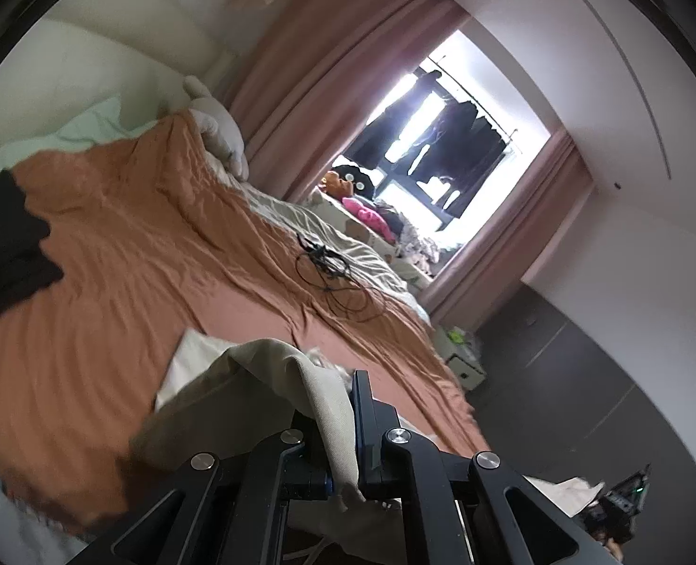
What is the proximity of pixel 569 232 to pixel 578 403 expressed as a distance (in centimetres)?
147.3

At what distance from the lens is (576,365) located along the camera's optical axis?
1.389m

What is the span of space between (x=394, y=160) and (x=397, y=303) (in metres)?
1.639

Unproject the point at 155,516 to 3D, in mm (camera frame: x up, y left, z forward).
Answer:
(-53, 44, 39)

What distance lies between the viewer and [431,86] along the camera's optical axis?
6.036 ft

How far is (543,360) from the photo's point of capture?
162.5 centimetres

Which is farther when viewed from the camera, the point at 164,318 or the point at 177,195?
the point at 177,195

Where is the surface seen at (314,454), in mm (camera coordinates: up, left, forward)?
(-51, 10, 76)

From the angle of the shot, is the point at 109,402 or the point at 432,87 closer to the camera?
the point at 109,402

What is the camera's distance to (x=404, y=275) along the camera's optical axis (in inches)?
81.40

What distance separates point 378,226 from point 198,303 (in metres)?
1.620

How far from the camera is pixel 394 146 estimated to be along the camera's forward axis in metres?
2.329

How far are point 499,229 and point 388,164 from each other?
115.2cm

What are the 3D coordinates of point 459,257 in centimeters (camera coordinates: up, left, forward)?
(18.5, -78.1, 195.0)

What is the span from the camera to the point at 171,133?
731 mm

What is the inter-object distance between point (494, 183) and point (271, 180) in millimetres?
1924

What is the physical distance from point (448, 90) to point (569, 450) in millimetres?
2811

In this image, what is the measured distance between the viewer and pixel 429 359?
1173mm

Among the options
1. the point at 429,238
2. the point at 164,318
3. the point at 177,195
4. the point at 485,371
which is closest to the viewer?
the point at 164,318

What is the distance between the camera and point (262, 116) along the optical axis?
1.443 m

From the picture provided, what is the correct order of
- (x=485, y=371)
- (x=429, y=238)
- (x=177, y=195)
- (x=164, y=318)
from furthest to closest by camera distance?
(x=429, y=238)
(x=485, y=371)
(x=177, y=195)
(x=164, y=318)

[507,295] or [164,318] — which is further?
[507,295]

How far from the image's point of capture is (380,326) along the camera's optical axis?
108.4cm
